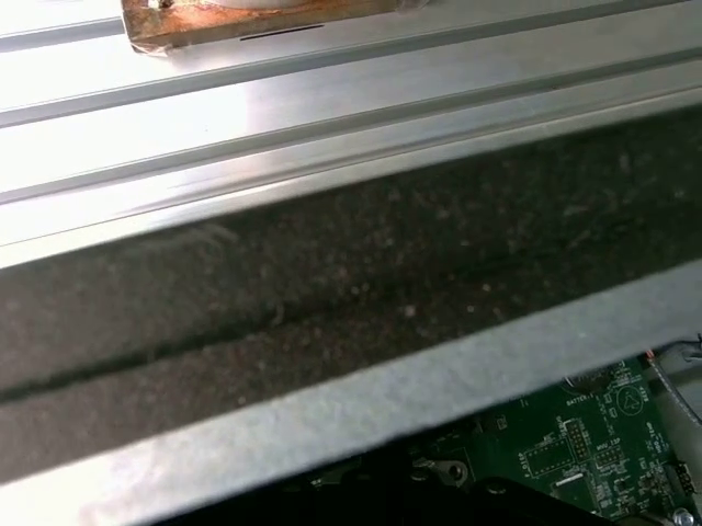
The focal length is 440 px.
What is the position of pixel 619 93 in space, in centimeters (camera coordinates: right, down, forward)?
(15.7, -10.2, 25.1)

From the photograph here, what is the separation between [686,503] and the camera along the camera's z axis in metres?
0.183

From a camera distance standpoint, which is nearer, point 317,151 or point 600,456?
point 600,456

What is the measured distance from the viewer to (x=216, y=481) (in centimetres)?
2.8

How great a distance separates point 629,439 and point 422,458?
93 mm

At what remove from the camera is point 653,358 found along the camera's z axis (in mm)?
173

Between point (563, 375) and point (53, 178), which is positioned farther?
point (53, 178)

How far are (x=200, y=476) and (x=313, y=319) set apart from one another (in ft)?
0.042

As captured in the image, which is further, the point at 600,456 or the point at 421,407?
the point at 600,456

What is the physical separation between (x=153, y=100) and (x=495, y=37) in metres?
0.191

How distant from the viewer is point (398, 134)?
22.8 centimetres

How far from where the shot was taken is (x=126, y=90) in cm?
21.5

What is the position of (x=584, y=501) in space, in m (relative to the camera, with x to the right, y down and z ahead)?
(0.097, 0.097, 0.178)

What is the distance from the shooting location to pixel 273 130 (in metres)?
0.220

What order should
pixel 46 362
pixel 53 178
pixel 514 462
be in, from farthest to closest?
1. pixel 53 178
2. pixel 514 462
3. pixel 46 362

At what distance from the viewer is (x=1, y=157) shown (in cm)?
20.2

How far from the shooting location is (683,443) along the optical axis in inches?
7.59

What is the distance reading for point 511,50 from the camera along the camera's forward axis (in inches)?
9.72

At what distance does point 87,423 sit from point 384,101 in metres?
0.228

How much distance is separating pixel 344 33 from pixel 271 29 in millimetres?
39

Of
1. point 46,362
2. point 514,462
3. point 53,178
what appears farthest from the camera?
point 53,178

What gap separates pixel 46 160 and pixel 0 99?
3.9 cm

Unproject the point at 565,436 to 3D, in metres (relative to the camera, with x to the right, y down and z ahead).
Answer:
(0.091, 0.072, 0.183)
